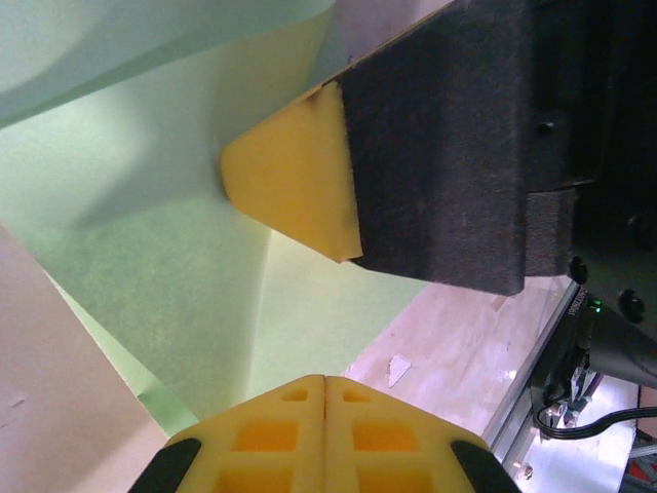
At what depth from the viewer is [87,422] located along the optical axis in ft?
0.28

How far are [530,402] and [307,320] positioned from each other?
0.25 m

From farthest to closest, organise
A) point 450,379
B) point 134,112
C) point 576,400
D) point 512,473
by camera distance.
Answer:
point 576,400 → point 512,473 → point 450,379 → point 134,112

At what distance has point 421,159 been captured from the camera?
7.1 cm

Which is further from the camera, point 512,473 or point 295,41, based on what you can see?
point 512,473

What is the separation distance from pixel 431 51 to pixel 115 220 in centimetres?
6.8

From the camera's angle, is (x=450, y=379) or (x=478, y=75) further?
(x=450, y=379)

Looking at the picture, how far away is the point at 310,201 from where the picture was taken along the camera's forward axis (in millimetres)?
78

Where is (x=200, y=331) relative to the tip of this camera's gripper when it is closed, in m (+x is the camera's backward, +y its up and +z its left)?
(-0.007, 0.014, 0.031)

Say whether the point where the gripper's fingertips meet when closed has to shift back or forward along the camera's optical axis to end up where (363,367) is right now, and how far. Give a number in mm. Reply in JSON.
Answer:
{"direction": "forward", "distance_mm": 56}

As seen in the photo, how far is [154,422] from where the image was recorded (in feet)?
0.32

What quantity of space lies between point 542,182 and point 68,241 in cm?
9.4

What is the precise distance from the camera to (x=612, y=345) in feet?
1.02

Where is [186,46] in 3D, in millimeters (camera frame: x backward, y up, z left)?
(-90, 46, 30)

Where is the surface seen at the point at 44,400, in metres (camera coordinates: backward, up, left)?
(-0.079, -0.030, 0.055)

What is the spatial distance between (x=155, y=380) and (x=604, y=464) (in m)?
0.69

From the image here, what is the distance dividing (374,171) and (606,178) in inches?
1.80

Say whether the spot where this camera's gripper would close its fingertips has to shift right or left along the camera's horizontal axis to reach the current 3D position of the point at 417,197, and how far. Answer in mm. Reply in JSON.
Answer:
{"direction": "right", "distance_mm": 17}

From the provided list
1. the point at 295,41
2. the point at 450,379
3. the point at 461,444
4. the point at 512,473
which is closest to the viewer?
the point at 461,444

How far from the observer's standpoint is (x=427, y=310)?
0.18m

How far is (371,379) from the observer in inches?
6.07

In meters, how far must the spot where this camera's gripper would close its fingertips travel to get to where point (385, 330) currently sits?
0.07

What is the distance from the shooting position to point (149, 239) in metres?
0.09

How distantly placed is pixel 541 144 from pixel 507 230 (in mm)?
18

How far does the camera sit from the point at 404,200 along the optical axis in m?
0.07

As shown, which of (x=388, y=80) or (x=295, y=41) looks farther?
(x=295, y=41)

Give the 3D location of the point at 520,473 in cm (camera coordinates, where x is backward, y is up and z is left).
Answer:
(-29.0, -16.3, -14.5)
